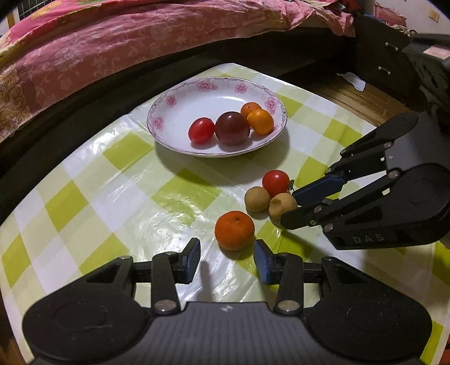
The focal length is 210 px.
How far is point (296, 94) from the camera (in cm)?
33.6
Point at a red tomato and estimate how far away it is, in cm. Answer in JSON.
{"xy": [200, 129], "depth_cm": 23.7}
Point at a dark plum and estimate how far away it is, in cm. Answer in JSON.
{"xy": [233, 127], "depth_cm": 22.9}
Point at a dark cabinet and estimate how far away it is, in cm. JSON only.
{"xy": [382, 56], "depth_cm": 83.9}
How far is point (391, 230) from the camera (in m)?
0.080
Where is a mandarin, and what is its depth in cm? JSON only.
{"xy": [234, 229], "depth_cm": 17.0}
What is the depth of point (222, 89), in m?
0.310
